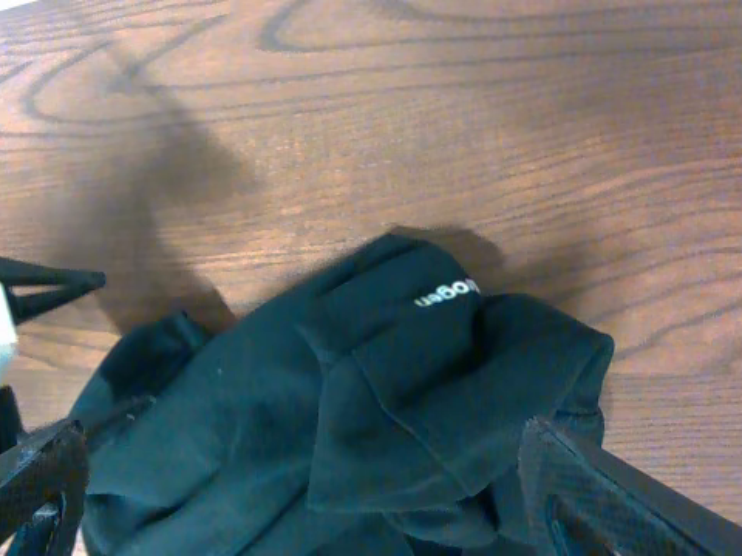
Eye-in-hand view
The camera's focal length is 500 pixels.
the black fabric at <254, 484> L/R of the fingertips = left
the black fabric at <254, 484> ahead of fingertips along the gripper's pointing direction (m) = 0.150
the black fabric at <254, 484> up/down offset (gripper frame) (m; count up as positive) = -0.168
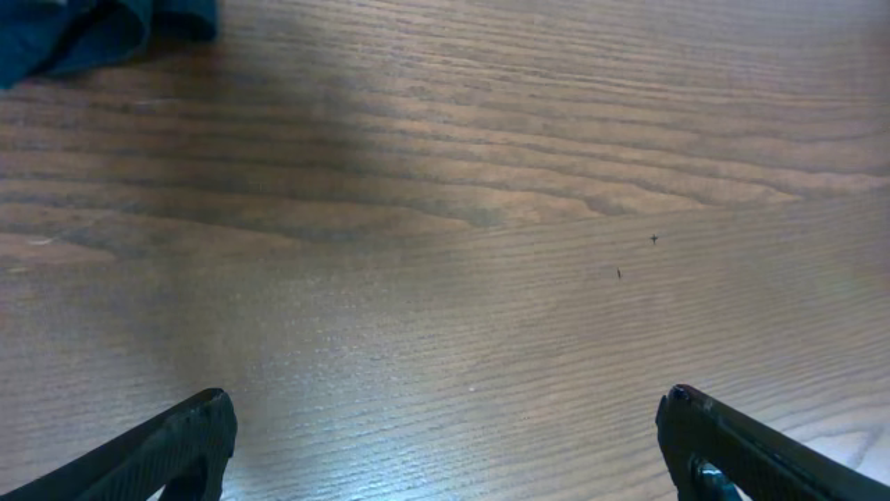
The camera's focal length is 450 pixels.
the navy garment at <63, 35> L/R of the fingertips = left
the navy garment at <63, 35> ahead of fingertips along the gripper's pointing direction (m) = 0.096
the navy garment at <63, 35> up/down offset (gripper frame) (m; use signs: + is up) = +0.071
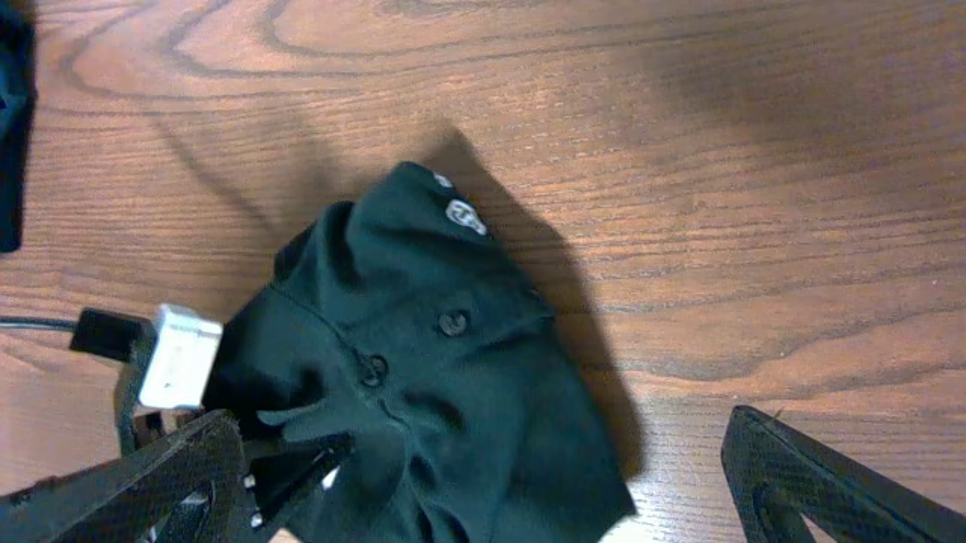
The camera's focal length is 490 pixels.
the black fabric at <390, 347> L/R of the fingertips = left
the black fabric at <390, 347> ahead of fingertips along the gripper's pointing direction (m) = 0.141
